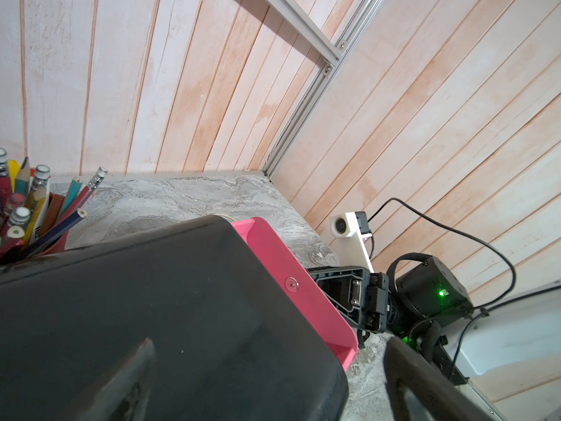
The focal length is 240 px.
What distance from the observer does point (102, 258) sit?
131mm

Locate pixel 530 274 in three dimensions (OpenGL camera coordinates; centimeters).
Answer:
(55.4, -13.4, -55.2)

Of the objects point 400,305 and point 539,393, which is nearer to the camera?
point 400,305

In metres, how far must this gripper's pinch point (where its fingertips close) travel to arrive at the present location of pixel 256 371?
0.059

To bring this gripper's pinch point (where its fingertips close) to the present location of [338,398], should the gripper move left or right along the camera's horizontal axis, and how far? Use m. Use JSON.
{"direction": "right", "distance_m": 0.044}

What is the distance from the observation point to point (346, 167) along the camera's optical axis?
2.349 ft

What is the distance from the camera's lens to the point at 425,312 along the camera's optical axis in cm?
29.8

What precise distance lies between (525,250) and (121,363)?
0.761 m

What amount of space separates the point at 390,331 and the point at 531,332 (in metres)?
0.145

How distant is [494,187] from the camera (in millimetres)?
562

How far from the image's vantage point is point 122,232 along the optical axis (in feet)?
1.149

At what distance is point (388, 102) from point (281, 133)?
1.014ft

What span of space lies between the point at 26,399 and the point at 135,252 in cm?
7.7

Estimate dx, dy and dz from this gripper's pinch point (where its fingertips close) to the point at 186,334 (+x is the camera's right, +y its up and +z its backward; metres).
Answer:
(-0.048, -0.013, -0.034)

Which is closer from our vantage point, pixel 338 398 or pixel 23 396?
pixel 23 396

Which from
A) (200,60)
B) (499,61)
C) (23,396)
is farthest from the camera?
(499,61)

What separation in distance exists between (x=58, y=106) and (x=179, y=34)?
0.206m

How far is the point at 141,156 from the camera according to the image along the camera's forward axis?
0.460m

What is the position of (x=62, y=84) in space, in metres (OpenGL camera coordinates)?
(-0.297, 0.162, -0.308)

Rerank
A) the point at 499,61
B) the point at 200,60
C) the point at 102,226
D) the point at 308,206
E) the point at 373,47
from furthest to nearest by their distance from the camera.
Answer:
the point at 308,206 > the point at 373,47 > the point at 499,61 > the point at 200,60 > the point at 102,226

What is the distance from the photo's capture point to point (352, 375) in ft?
1.375

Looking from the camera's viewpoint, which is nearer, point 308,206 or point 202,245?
point 202,245

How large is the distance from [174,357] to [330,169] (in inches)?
26.92

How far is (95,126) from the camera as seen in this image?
36.9 centimetres

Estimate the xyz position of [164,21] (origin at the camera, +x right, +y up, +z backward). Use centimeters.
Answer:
(-17.5, 26.6, -35.1)

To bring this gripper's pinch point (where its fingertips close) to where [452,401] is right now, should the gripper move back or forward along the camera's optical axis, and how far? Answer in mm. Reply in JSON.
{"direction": "back", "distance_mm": 30}

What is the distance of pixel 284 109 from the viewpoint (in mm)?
699
